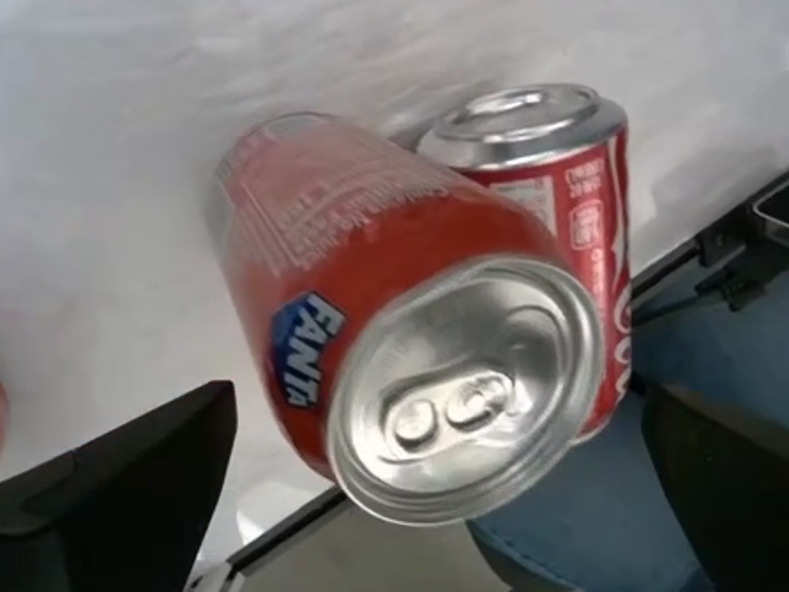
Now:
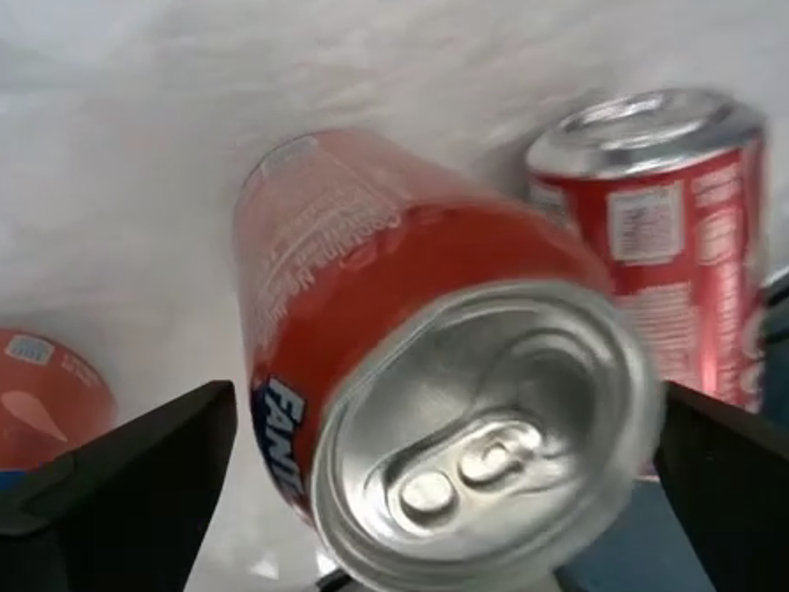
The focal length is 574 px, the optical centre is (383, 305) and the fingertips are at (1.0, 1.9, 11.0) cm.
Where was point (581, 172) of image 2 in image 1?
[468, 162]
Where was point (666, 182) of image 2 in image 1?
[542, 174]
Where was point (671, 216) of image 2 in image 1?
[548, 205]
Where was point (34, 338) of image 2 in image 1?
out of view
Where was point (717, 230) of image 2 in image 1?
[587, 219]
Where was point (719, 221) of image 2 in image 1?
[588, 211]
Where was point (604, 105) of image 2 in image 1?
[487, 98]
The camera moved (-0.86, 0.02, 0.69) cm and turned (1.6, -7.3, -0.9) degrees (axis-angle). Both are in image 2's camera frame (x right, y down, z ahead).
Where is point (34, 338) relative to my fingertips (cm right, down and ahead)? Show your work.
Same point in image 1: out of view, so can't triangulate
Depth by eye ~ 17.3 cm
Right of the camera = (x - centre x) * depth / focal length = (34 - 383) * 17.3 / 574 = -10.5 cm
Down from the camera = (y - centre y) * depth / focal length = (338 - 305) * 17.3 / 574 = 1.0 cm
From the fingertips = (right, down, depth) - fingertips = (-10.5, 1.0, 17.3) - (1.0, 1.9, 11.0) = (-11.5, -0.9, 6.3) cm
Between the fingers? no
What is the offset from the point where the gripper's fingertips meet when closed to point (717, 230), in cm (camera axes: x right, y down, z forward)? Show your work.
Same point in image 1: (587, 219)
Lens distortion: small
With the camera's turn undone = (587, 219) rotated by (-1.6, 7.3, 0.9) degrees = (674, 235)
Parallax in x = 674 - 717 = -43 px
Pixels from centre = 674 - 383 = 291 px
Depth = (focal length * move right - pixels from centre * move ahead) / parallax = (574 * (-0.86) - 291 * 0.69) / (-43) = (-493.64 - 200.79) / (-43) = -694.43 / (-43) = 16.1 cm
Right of the camera = (x - centre x) * depth / focal length = (717 - 383) * 16.1 / 574 = 9.4 cm
Down from the camera = (y - centre y) * depth / focal length = (230 - 305) * 16.1 / 574 = -2.1 cm
From the fingertips = (right, down, depth) - fingertips = (9.4, -2.1, 16.1) - (1.0, 1.9, 11.0) = (8.4, -4.0, 5.1) cm
Between the fingers? no
